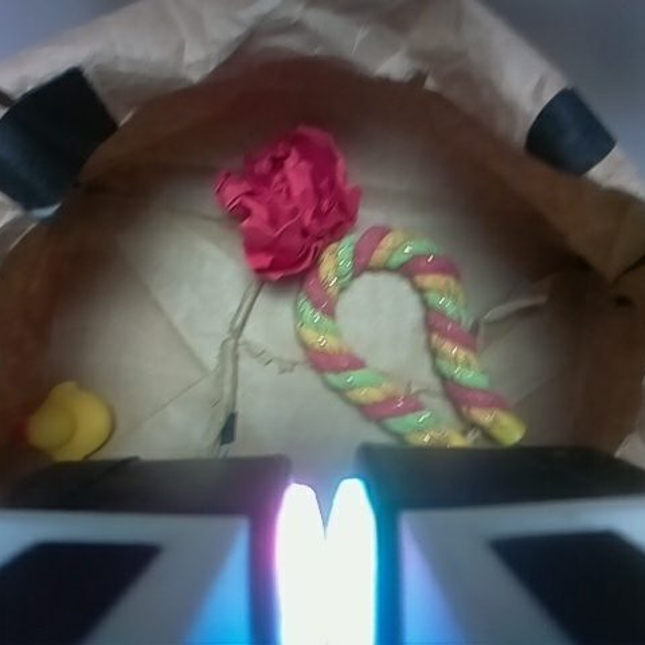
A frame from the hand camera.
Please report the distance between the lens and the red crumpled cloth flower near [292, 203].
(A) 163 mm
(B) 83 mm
(A)
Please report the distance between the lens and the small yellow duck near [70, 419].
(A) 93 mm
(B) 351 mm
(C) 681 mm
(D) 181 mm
(D)
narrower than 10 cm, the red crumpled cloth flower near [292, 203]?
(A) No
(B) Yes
(B)
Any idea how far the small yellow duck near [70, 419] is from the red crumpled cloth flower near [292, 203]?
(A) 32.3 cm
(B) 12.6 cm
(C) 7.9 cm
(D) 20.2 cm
(B)
